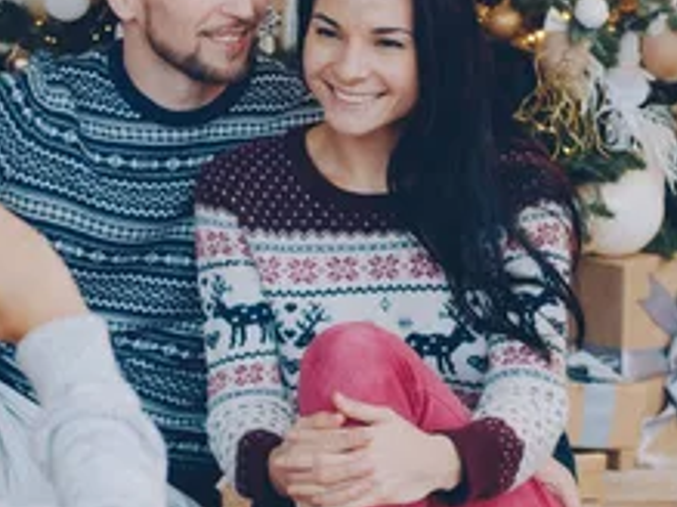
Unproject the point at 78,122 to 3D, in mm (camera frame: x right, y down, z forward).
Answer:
(-274, -139, 1900)

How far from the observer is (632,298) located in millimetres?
2502

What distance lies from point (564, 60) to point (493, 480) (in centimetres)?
83

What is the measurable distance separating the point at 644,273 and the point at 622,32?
0.34 m

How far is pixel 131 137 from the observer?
190 cm

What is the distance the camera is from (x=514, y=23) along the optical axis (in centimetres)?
226

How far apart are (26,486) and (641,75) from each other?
41.0 inches

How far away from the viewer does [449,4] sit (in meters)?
1.78

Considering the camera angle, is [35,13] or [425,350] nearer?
[425,350]

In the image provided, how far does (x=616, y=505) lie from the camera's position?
7.81 feet

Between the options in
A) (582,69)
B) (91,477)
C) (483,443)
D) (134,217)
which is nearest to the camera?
(91,477)

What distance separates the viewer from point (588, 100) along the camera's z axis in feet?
7.70

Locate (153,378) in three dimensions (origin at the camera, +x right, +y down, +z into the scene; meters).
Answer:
(-0.20, 0.13, 1.92)

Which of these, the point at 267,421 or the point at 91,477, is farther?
the point at 267,421

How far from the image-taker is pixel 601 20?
7.31 feet

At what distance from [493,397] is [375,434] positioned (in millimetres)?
224

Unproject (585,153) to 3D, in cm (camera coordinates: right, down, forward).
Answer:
(32, -13, 238)

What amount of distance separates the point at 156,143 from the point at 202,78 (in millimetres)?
84

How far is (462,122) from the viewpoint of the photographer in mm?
1786

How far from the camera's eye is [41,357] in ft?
3.19

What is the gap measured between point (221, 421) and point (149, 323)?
8.8 inches

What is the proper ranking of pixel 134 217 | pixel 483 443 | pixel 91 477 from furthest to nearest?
1. pixel 134 217
2. pixel 483 443
3. pixel 91 477

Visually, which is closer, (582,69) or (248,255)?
(248,255)
